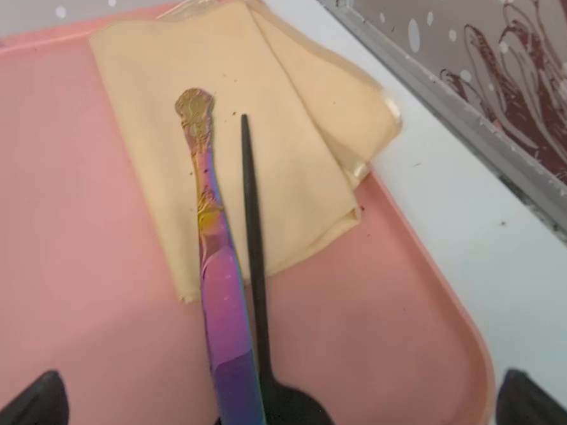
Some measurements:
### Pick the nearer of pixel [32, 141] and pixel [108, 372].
pixel [108, 372]

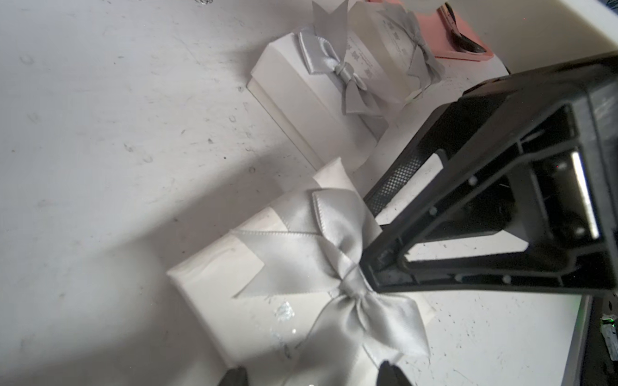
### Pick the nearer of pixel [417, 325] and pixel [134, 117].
pixel [417, 325]

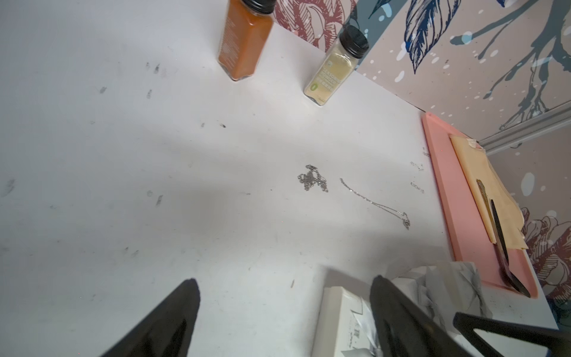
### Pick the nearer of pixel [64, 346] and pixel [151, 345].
pixel [151, 345]

